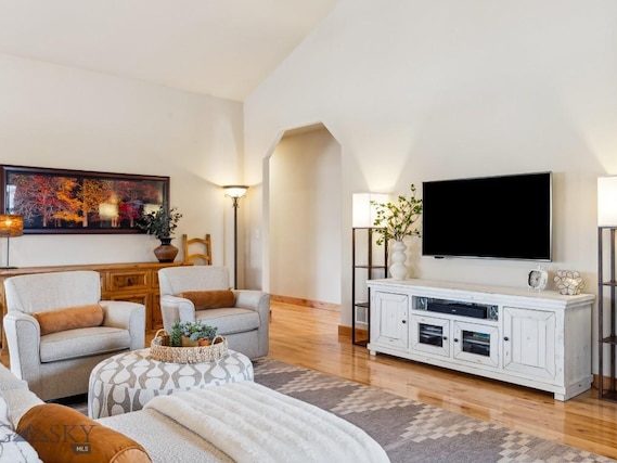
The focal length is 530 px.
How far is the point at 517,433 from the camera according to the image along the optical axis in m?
3.09

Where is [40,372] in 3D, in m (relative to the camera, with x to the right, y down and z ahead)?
(-1.77, 0.93, 3.49)

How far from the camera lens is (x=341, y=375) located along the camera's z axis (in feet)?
14.1

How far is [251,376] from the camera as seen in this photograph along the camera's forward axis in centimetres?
321

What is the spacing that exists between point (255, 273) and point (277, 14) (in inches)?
131

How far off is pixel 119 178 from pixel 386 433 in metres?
4.43

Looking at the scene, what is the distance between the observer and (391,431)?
10.2ft

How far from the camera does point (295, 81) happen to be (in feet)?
21.1

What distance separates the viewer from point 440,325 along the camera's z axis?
14.6 ft

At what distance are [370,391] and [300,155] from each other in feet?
16.4

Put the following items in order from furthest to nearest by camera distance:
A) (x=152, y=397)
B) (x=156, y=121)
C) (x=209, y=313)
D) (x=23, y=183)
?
(x=156, y=121) → (x=23, y=183) → (x=209, y=313) → (x=152, y=397)

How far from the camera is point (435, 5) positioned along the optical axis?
16.4 ft

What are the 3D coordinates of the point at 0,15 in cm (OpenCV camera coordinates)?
(-282, -198, 483)

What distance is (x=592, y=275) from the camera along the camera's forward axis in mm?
4001

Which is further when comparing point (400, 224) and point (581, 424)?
point (400, 224)

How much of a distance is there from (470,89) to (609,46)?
1.16 m

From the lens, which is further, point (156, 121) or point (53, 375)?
point (156, 121)

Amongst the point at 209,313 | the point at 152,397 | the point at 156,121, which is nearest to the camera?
the point at 152,397

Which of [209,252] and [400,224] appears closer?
[400,224]

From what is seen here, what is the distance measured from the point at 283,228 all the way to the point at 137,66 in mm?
3515

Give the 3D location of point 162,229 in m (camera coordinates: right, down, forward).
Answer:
(-1.76, -0.03, 6.32)

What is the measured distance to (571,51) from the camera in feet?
13.3

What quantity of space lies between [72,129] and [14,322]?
9.85 ft
